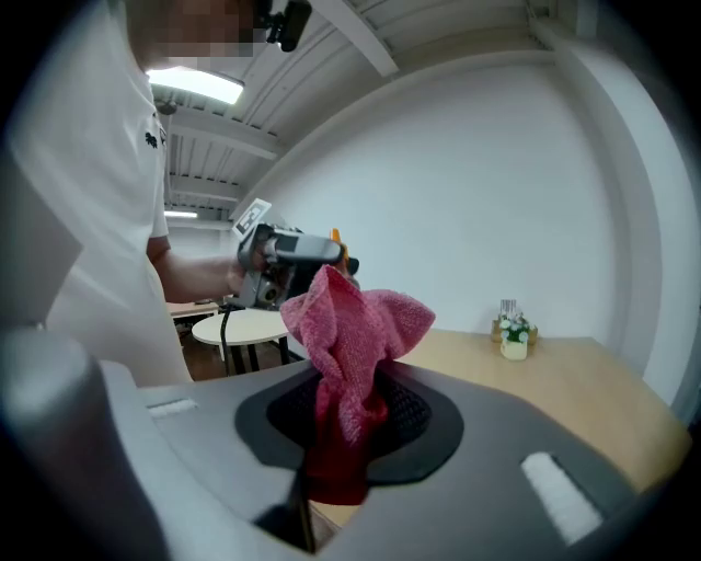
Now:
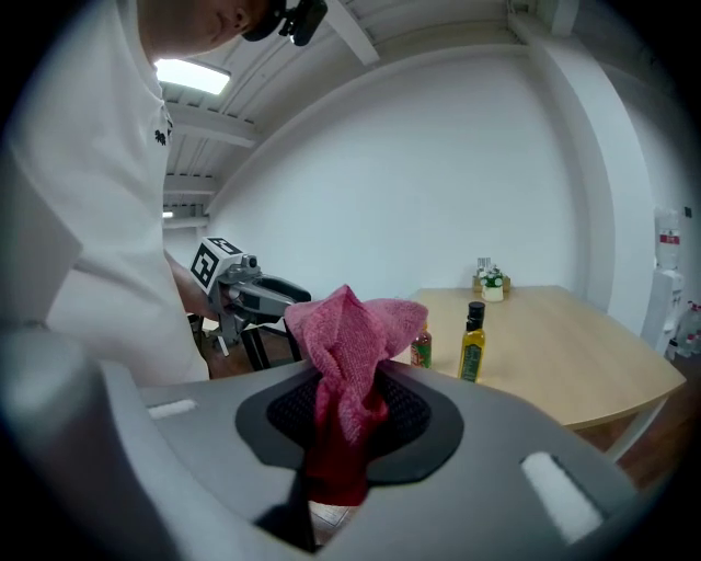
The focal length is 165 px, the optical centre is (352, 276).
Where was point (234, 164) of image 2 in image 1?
[258, 175]
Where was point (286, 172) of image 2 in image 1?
[302, 187]
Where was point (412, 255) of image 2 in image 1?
[422, 289]
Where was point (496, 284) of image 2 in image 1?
[520, 339]
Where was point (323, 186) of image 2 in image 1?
[335, 204]
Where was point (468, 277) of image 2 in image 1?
[487, 322]
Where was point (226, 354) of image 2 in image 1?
[222, 359]
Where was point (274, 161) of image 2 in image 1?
[293, 175]
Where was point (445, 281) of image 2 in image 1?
[458, 322]
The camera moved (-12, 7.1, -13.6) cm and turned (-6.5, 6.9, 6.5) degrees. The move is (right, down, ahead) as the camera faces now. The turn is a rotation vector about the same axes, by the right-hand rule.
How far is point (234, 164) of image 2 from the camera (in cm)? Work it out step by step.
Same point in image 1: (258, 175)
Lens distortion: too large to triangulate
Estimated depth ≈ 199.0 cm
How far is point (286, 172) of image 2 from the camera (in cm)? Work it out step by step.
Same point in image 1: (302, 187)
Lens distortion: too large to triangulate
Estimated depth ≈ 156.4 cm
